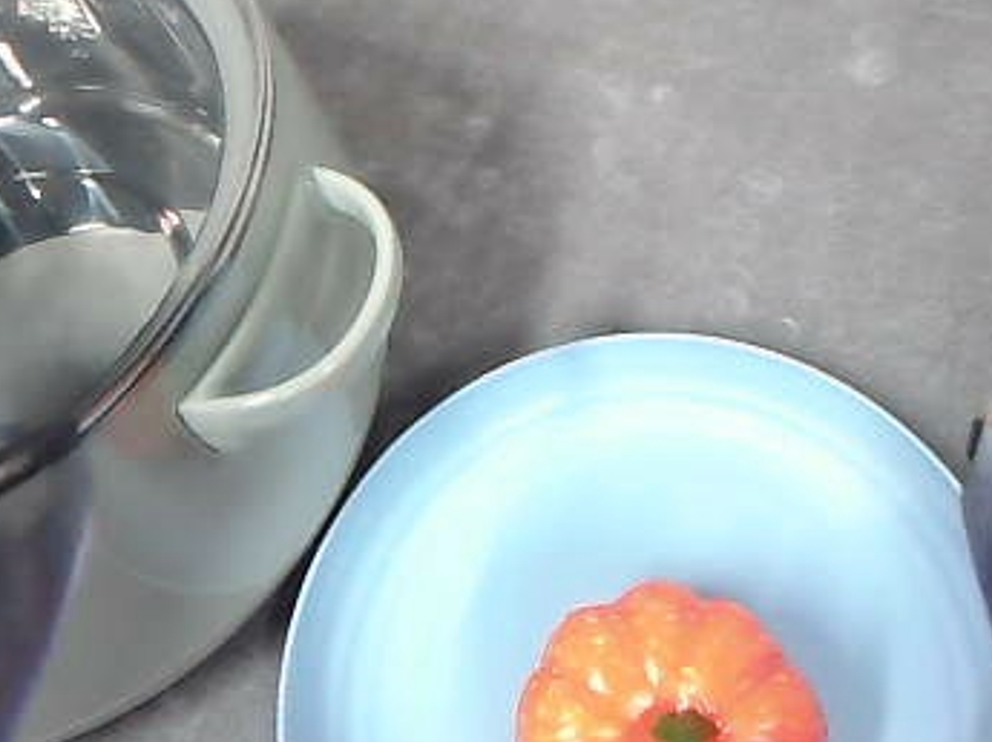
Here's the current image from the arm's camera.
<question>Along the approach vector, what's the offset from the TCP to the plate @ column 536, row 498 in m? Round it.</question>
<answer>0.22</answer>
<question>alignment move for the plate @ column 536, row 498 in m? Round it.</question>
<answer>0.00 to the right and 0.15 down</answer>
